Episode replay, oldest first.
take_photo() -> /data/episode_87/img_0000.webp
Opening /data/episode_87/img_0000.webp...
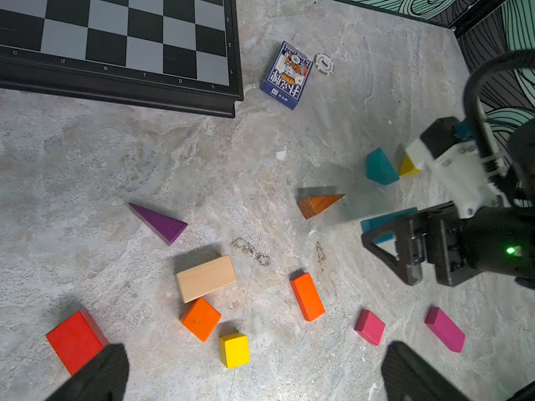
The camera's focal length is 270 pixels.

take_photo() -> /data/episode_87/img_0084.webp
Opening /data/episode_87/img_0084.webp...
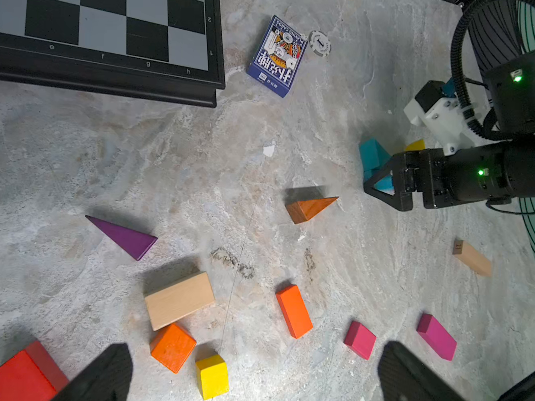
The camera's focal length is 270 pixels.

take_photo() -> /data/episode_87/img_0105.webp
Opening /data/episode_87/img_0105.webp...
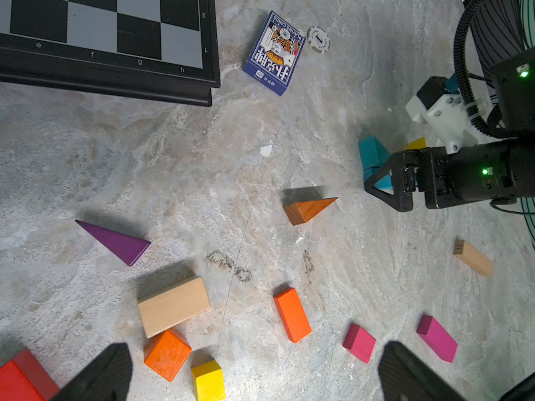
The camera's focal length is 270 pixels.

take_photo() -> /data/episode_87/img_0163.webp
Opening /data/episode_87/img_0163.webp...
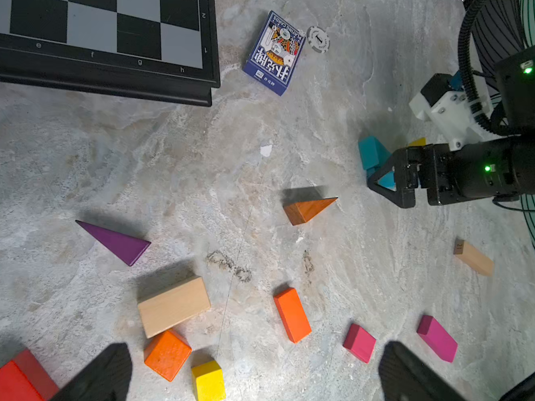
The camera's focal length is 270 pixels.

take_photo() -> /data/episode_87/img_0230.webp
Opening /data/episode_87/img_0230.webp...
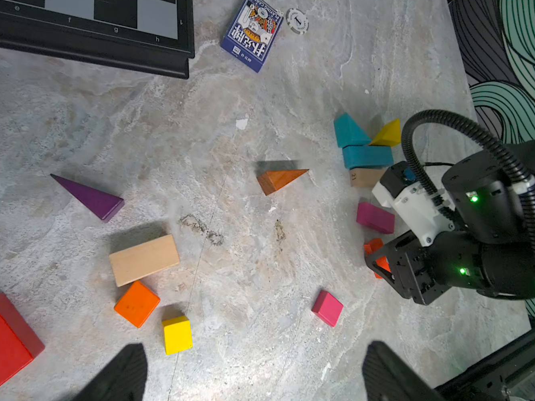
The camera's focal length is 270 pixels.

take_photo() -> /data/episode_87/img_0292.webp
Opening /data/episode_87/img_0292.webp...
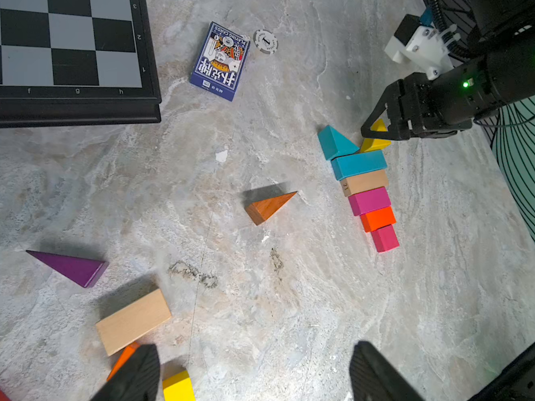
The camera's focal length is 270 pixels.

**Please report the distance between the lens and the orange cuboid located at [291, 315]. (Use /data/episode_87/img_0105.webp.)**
29.9 centimeters

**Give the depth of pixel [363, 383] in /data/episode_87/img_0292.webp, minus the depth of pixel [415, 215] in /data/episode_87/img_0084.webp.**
-35.2 centimeters

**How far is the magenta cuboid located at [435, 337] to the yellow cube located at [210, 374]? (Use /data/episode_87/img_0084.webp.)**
32.4 centimeters

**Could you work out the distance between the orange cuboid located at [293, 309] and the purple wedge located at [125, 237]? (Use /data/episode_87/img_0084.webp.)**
19.1 centimeters

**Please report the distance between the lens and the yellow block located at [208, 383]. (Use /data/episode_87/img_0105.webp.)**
23.9 centimeters

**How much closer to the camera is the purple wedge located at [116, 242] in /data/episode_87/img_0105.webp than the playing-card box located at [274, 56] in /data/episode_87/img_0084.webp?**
12.7 centimeters

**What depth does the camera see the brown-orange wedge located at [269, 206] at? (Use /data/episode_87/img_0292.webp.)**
31.4 centimeters

